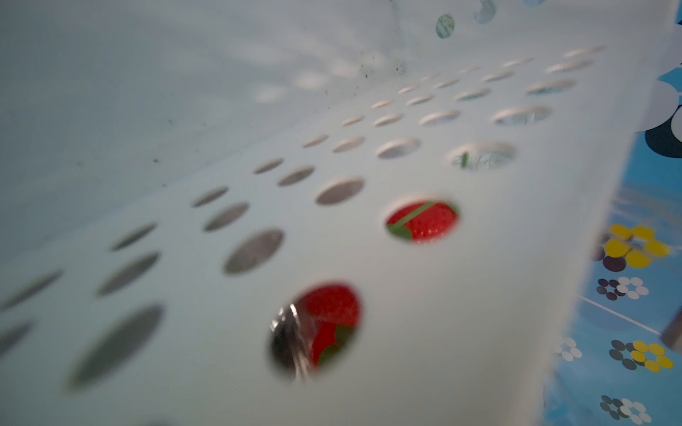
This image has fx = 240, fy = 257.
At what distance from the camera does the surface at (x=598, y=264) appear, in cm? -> The camera is 44.5 centimeters from the surface at (x=598, y=264).
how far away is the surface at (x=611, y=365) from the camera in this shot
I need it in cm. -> 44.6 centimeters.
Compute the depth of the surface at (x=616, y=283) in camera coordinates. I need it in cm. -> Maybe 42.9 centimeters.
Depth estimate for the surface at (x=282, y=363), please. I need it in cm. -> Its depth is about 3.1 centimeters.
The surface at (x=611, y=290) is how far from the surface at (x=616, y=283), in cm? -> About 1.6 centimeters, straight-line.
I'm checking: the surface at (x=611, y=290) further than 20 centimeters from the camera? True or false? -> true
